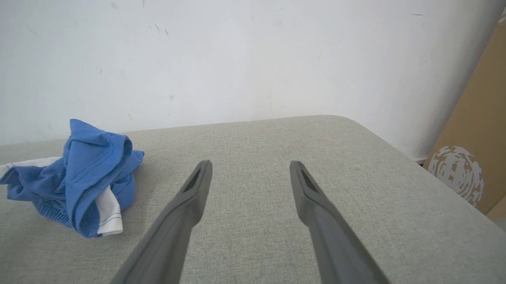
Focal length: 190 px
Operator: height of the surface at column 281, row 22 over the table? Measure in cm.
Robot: approximately 19.0 cm
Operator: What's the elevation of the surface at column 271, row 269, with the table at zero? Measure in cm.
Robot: approximately 0.0 cm
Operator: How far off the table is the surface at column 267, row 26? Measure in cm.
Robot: approximately 18.2 cm
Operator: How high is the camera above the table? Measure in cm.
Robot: approximately 18.0 cm
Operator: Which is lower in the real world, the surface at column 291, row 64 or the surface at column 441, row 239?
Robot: the surface at column 441, row 239
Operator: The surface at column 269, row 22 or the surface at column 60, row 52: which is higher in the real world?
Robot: the surface at column 269, row 22
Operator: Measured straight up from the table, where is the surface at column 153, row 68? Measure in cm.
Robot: approximately 9.8 cm
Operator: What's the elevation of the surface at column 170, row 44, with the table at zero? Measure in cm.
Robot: approximately 14.9 cm
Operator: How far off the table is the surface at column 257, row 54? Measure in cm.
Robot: approximately 12.2 cm
